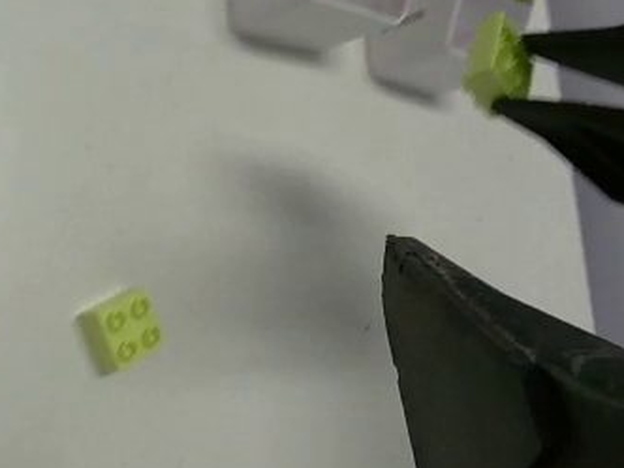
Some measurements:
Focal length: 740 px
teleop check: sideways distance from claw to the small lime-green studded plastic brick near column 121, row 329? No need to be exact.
left by 4 centimetres

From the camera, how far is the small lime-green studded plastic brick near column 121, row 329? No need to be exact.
37 centimetres

